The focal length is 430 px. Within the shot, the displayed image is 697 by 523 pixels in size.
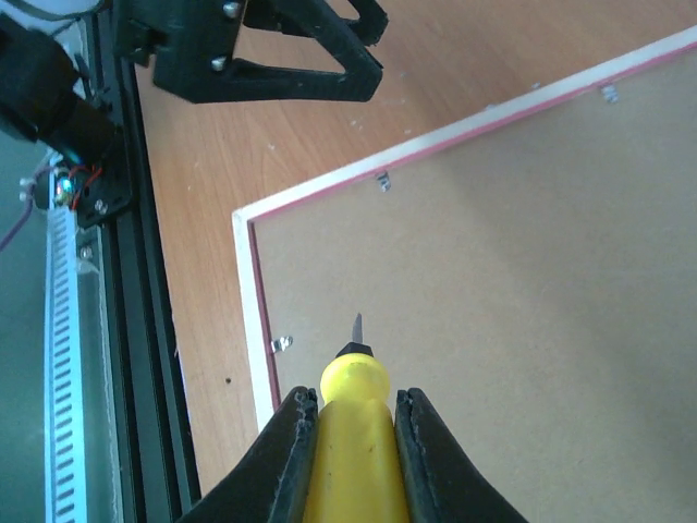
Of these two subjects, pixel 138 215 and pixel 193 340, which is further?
pixel 138 215

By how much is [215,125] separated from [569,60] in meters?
0.338

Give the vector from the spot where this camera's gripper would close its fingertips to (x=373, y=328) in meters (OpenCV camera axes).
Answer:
(0.016, 0.016, 0.205)

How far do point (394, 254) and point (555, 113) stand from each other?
16.7 cm

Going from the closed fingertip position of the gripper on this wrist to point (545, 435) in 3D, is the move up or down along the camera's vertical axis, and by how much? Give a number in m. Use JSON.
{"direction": "down", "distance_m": 0.070}

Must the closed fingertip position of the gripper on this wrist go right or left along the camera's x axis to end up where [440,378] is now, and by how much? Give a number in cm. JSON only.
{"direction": "right", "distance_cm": 5.8}

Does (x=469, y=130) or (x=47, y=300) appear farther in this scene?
(x=47, y=300)

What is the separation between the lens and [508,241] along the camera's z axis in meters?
0.295

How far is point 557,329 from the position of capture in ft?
0.867

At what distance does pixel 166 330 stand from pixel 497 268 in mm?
274

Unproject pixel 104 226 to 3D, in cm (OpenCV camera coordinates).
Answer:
(-25.3, -3.4, 43.8)

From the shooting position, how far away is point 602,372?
248mm

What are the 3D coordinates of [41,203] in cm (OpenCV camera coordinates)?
(-35.3, -6.5, 48.5)

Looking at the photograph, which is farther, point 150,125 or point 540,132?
point 150,125

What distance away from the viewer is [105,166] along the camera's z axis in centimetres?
45.7

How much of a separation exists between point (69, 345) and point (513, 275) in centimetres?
39.0

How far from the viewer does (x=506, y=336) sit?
272 mm

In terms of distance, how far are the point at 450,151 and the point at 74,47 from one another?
0.581 metres

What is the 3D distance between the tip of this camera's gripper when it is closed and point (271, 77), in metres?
0.137

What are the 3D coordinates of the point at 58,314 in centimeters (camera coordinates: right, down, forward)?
(-28.2, 5.3, 41.0)

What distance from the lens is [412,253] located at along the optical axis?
1.026ft

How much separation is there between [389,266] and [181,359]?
0.188 metres

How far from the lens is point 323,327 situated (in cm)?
31.3

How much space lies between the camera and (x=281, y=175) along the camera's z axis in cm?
39.3

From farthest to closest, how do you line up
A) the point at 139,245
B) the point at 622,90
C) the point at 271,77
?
the point at 139,245 → the point at 622,90 → the point at 271,77

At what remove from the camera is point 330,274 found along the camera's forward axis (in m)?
0.328

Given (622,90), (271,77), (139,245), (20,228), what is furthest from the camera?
(20,228)
